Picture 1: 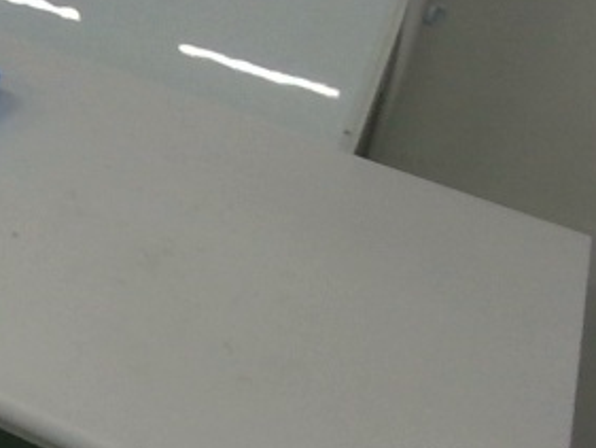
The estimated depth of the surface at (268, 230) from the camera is 75.4cm.
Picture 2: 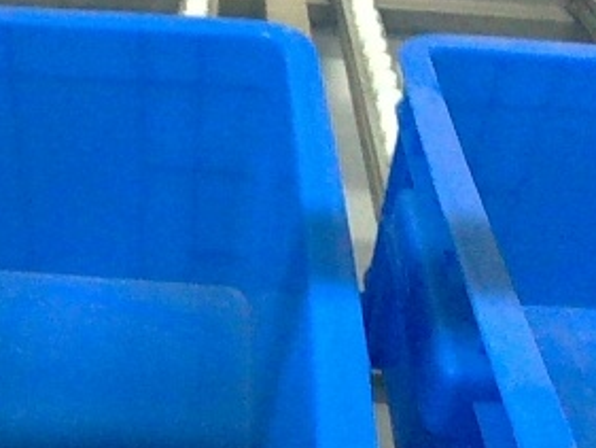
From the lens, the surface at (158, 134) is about 43.0cm away.
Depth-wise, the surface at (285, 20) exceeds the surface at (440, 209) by 49.9cm.
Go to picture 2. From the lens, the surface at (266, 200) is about 43.1cm away.
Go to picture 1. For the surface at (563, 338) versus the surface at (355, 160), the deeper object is the surface at (355, 160).
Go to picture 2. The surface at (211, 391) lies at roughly 42.9cm from the camera.
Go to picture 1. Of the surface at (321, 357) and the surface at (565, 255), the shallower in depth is the surface at (321, 357).
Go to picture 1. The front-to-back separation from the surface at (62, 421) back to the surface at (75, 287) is 11.1cm.
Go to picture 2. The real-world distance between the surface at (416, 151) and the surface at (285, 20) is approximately 47.9cm.
